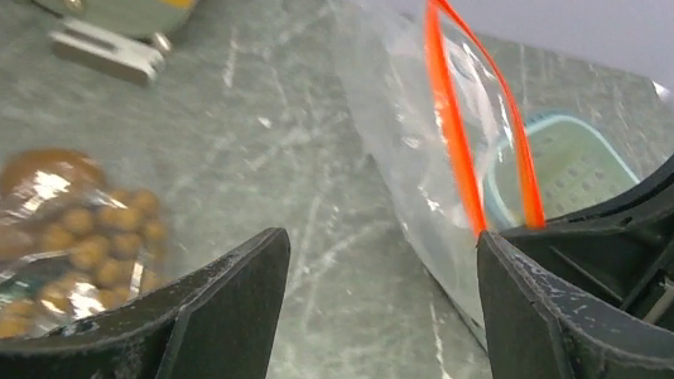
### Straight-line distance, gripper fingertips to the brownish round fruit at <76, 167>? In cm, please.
34.7 cm

